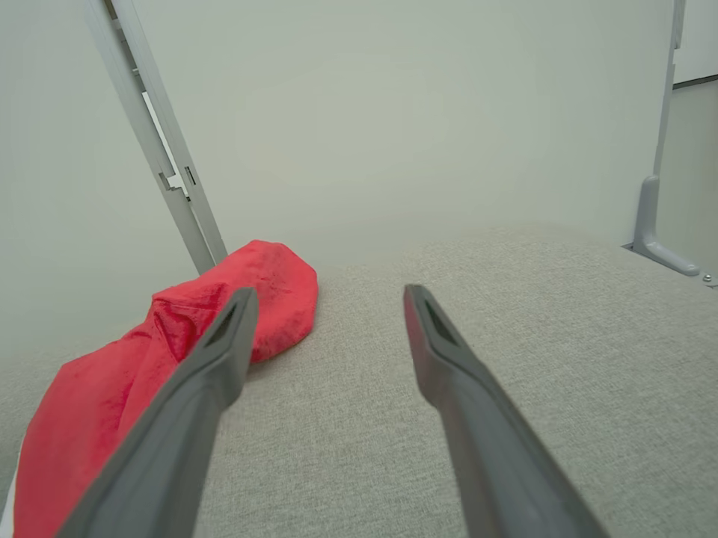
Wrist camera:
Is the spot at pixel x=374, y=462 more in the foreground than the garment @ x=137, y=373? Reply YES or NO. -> YES
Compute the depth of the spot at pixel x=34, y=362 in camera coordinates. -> 0.395 meters
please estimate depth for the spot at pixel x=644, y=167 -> 0.851 meters
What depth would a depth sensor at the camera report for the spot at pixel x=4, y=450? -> 0.272 meters
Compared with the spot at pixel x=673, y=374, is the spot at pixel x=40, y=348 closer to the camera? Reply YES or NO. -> NO
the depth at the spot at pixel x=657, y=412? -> 0.236 meters
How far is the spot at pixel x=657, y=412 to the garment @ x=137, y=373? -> 0.358 meters
